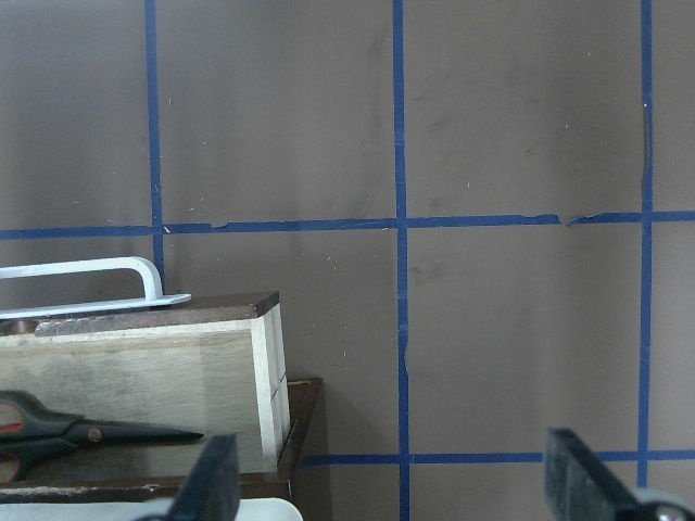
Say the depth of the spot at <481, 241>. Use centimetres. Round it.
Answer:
50 centimeters
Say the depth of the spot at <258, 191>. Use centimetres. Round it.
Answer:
50 centimeters
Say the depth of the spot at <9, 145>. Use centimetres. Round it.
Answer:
51 centimeters
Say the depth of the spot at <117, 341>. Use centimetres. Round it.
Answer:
39 centimeters
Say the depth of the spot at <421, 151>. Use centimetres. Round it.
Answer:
49 centimeters
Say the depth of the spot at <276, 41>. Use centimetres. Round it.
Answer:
49 centimeters
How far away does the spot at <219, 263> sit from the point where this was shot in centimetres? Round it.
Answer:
51 centimeters
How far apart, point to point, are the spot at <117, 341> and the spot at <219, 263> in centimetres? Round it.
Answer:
14 centimeters
